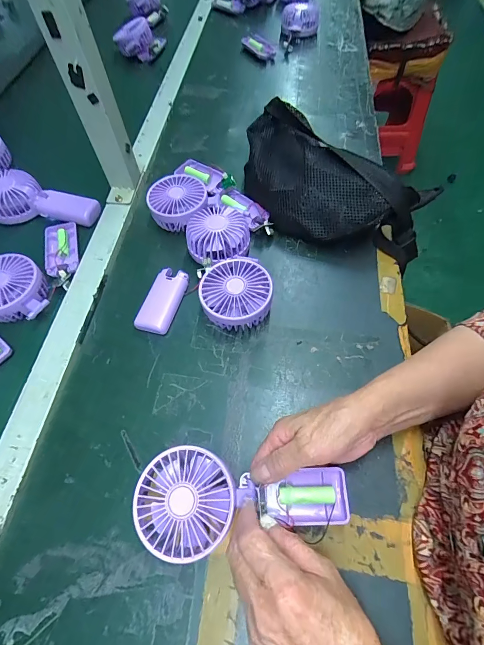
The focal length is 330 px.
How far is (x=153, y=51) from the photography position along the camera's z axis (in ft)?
2.518

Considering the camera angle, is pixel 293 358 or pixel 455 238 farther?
pixel 455 238

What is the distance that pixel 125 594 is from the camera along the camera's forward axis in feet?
0.930

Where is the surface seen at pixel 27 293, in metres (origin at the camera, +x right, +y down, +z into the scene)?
(-0.270, -0.037, 0.413)

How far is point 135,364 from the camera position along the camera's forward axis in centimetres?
39.4

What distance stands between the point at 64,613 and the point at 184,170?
0.585 m

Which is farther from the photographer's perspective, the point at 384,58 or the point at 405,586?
the point at 384,58

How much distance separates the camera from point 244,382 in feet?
1.223

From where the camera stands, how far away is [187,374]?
1.253 ft

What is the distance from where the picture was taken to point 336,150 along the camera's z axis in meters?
0.433

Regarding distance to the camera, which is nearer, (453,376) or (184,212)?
(453,376)

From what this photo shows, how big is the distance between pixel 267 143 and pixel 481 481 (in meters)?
0.509

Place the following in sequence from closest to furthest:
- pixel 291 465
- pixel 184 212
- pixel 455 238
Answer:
pixel 291 465, pixel 184 212, pixel 455 238

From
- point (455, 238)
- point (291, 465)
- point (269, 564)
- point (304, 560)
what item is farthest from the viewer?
point (455, 238)

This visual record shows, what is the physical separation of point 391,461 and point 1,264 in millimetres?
521

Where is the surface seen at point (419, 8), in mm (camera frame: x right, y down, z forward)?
(663, -1171, 1220)

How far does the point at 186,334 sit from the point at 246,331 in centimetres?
7.6

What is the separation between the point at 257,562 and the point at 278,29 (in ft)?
3.404

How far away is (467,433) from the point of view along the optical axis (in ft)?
0.810

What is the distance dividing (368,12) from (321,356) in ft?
4.661

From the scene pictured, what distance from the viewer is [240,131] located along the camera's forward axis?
605mm

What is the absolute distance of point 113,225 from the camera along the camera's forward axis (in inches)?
19.88

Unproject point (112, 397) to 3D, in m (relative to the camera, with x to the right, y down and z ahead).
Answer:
(-0.147, 0.085, 0.372)
